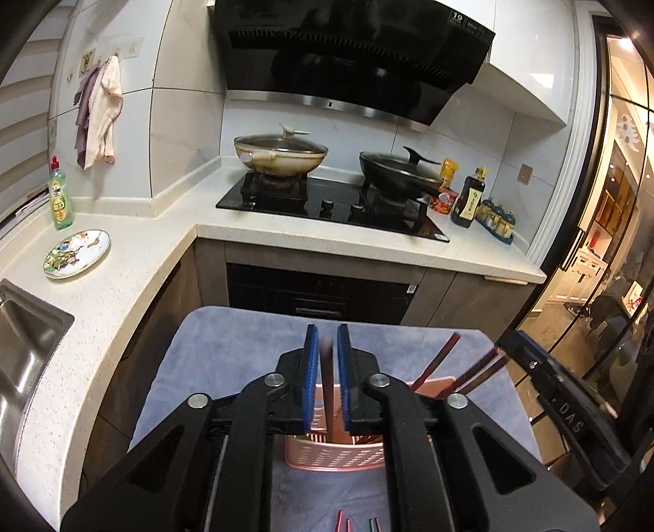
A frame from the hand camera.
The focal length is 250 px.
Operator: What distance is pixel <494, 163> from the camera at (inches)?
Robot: About 43 in
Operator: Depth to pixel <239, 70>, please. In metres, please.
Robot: About 0.71 m
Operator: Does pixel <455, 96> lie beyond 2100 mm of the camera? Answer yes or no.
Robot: No
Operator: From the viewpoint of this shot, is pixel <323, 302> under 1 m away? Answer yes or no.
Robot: Yes
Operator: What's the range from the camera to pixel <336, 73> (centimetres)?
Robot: About 74 cm
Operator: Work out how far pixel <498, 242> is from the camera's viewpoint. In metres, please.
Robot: About 0.94 m
